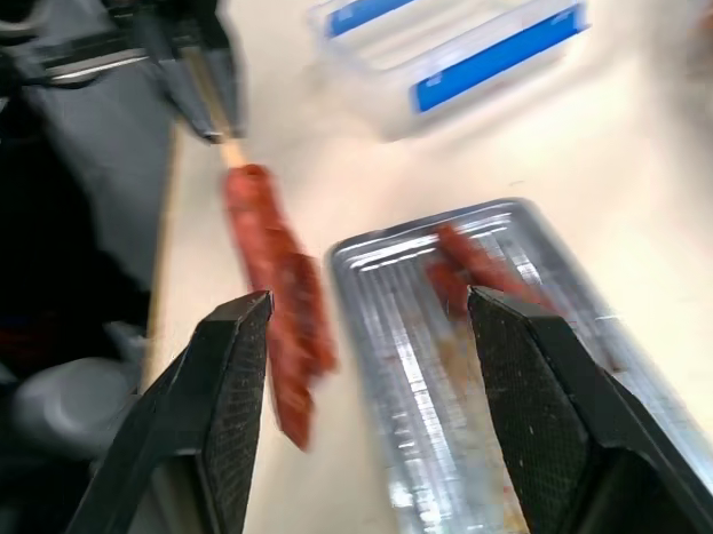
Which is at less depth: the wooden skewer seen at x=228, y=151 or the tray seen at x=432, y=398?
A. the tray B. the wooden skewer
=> B
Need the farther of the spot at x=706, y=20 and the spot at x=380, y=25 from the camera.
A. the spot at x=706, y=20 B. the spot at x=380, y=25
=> B
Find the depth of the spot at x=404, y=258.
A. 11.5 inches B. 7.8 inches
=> A
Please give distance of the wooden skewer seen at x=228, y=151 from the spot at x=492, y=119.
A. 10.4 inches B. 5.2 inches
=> A
